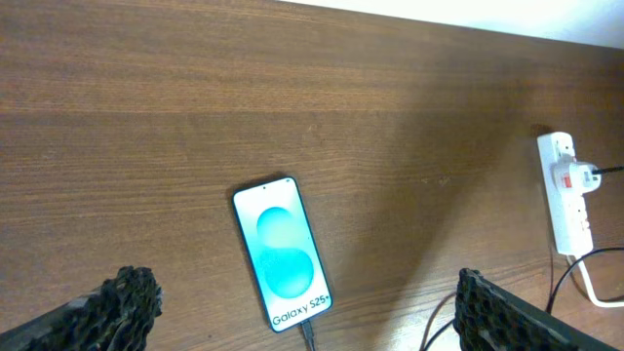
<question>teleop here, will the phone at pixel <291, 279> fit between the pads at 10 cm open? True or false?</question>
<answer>true</answer>
